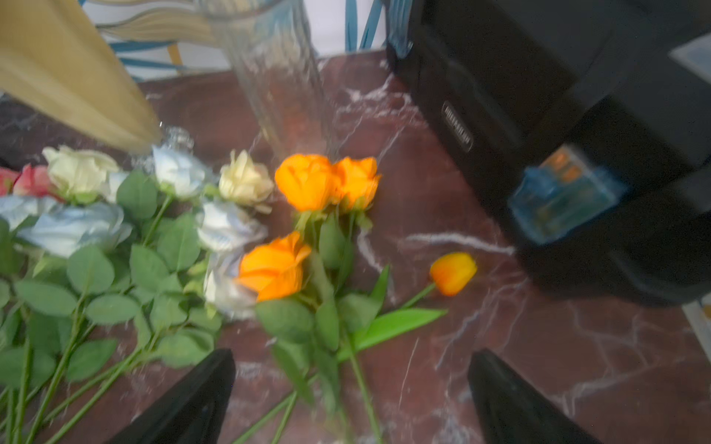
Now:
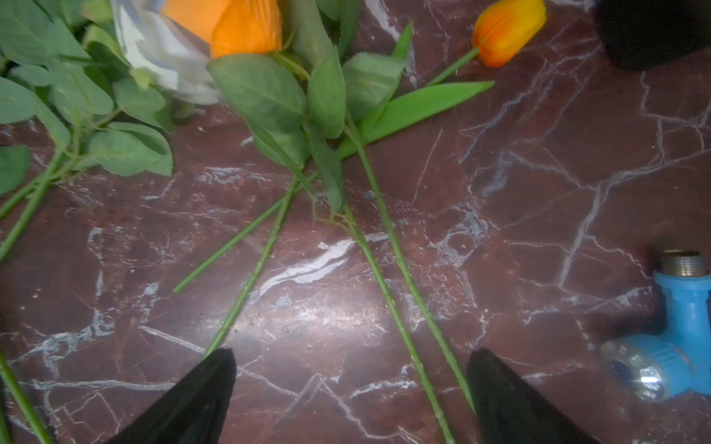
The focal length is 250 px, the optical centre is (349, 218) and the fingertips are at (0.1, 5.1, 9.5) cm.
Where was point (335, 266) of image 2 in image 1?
out of view
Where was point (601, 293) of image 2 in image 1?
out of view
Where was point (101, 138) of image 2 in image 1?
[169, 338]
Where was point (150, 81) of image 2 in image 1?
[215, 311]
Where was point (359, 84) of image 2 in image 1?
[350, 312]
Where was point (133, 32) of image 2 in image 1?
[214, 286]
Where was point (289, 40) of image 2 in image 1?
[306, 283]
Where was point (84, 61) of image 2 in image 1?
[180, 297]
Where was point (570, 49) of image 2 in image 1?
[506, 279]
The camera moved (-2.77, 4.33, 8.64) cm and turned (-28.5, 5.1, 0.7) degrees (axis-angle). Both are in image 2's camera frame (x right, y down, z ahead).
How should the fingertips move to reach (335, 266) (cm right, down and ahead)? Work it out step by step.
Same point in image 1: out of view, so can't triangulate
Estimated depth: about 20.8 cm
Right of the camera: about -1.2 cm
Down from the camera: about 3.7 cm
From the fingertips = (right, down, depth) - fingertips = (-1.2, 3.7, 20.8) - (0.1, 5.1, 9.5) = (-1.3, -1.4, 11.3) cm
Between the fingers? no
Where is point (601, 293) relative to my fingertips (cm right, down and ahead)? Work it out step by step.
Same point in image 1: out of view, so can't triangulate
Estimated depth: about 20.5 cm
Right of the camera: about 20.8 cm
Down from the camera: about 5.8 cm
From the fingertips = (right, down, depth) - fingertips = (20.8, 5.8, 20.5) - (0.1, 5.1, 9.5) = (20.7, 0.7, 11.0) cm
Between the fingers? no
